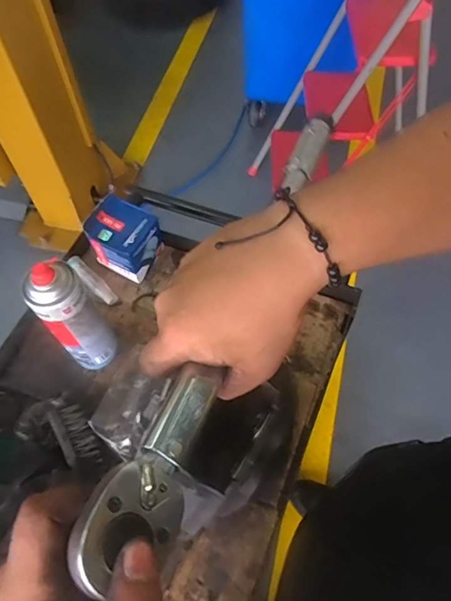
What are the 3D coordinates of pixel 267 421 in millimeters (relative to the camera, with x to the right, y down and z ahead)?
(53, 151, 597)

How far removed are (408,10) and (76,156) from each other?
1.211 m

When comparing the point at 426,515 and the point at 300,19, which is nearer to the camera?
the point at 426,515

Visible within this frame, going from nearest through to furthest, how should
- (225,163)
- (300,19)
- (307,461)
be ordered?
(307,461), (300,19), (225,163)

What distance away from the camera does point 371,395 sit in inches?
58.19

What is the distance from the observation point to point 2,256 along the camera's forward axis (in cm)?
198.3

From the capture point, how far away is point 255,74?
78.27 inches

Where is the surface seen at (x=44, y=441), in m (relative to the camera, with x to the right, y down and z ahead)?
(-0.242, 0.189, 0.636)

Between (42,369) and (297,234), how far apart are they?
55.4 cm

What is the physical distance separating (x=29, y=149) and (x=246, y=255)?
1.533 meters

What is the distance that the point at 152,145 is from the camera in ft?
7.244

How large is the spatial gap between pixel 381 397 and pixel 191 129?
156.8 cm

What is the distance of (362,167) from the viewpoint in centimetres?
27.7

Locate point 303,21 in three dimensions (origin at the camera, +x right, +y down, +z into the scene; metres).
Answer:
(0.292, -1.044, 1.781)

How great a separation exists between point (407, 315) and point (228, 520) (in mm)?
1031

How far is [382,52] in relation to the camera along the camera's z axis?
46.51 inches

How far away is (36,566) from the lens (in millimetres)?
217

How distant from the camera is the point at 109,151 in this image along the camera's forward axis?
1896 millimetres

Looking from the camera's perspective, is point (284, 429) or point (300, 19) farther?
point (300, 19)

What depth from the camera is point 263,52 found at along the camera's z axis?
1913 mm

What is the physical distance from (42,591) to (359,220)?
243mm

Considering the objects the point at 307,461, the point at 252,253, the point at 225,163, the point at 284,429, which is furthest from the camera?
the point at 225,163

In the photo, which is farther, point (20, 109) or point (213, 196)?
point (213, 196)
